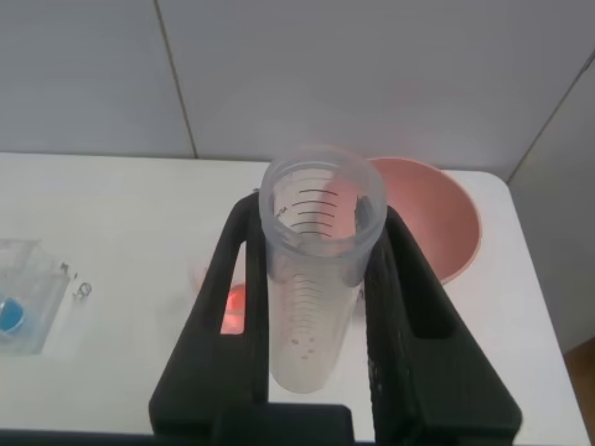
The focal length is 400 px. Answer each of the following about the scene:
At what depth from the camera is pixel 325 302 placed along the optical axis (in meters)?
0.120

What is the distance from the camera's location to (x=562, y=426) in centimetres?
34.0

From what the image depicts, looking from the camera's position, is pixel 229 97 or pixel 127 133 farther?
pixel 127 133

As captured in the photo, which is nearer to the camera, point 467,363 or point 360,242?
point 467,363

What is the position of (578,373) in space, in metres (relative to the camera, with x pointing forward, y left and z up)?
(1.070, -0.733, -0.394)

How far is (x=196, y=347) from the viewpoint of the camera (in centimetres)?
7.6

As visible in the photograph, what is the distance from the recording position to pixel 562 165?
49.5 centimetres

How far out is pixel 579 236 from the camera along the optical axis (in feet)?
2.000

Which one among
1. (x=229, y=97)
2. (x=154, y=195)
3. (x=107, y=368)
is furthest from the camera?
(x=154, y=195)

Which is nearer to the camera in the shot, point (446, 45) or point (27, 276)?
point (446, 45)

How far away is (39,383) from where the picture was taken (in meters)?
0.350

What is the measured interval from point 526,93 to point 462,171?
11.7 centimetres

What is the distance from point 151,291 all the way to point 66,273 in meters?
0.099

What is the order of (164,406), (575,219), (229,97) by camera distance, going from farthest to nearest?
(575,219) > (229,97) > (164,406)

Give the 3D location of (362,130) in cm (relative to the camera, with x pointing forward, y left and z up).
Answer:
(46.6, -7.4, 10.6)

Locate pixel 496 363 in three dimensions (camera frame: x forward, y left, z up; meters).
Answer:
(0.370, -0.180, -0.128)

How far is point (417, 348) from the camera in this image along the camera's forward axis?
7.7cm

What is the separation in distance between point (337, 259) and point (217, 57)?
0.353 meters

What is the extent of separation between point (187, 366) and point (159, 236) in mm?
397

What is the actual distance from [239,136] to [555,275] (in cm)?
59.6

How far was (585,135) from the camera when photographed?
1.497 feet

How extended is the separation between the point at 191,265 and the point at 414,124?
29.0 centimetres

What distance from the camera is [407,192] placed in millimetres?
430
